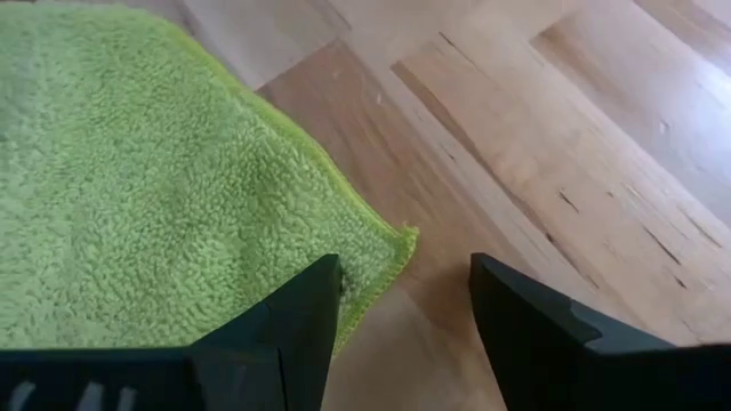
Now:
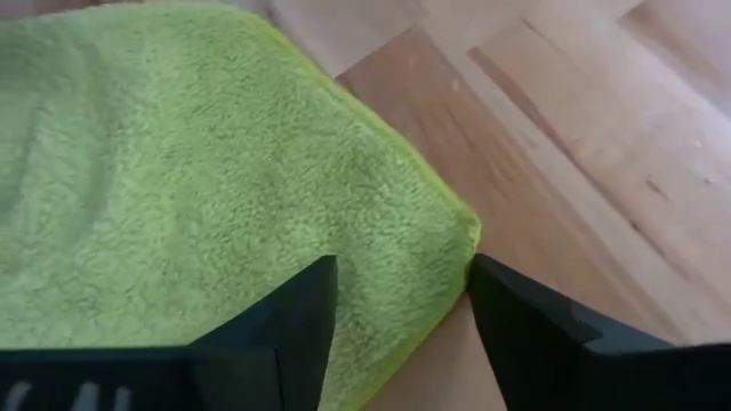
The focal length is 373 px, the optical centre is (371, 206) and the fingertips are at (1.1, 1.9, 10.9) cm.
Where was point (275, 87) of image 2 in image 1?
[189, 98]
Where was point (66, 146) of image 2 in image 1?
out of view
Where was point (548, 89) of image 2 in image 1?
[468, 105]
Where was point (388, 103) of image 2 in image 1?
[311, 115]
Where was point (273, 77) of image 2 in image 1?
[187, 87]
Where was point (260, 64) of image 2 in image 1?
[174, 73]
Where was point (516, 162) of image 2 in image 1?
[437, 174]
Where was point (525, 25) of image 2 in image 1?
[446, 42]
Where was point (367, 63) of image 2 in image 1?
[289, 75]
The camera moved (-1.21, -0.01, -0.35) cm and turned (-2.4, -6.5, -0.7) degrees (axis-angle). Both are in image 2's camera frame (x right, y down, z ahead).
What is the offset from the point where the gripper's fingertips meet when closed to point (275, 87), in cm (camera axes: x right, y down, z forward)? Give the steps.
In image 1: (189, 98)
Lens distortion: small
With the camera's turn undone = (189, 98) rotated by (2.4, 6.5, 0.7) degrees = (238, 84)
Parallax in x = 238 - 275 = -37 px
Pixels from centre = 238 - 371 = -133 px
Depth = (focal length × move right - pixels from centre × move ahead) / parallax = (373 × (-1.21) - (-133) × (-0.35)) / (-37) = (-451.33 - 46.55) / (-37) = -497.88 / (-37) = 13.5 cm
Right of the camera = (x - centre x) × depth / focal length = (275 - 371) × 13.5 / 373 = -3.5 cm
Down from the camera = (y - centre y) × depth / focal length = (87 - 206) × 13.5 / 373 = -4.3 cm
Offset = (right, down, depth) - fingertips = (-3.5, -4.3, 13.5) - (1.1, 1.9, 10.9) = (-4.6, -6.2, 2.6) cm
Would closing now pinch that exact spot? no
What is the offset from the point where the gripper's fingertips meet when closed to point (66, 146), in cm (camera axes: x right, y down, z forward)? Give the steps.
In image 1: out of view, so can't triangulate
Depth by eye ≈ 13.5 cm
Right of the camera ≈ -11.2 cm
Down from the camera ≈ -2.2 cm
Offset = (right, down, depth) - fingertips = (-11.2, -2.2, 13.5) - (1.1, 1.9, 10.9) = (-12.3, -4.1, 2.6) cm
Would closing now pinch that exact spot? no
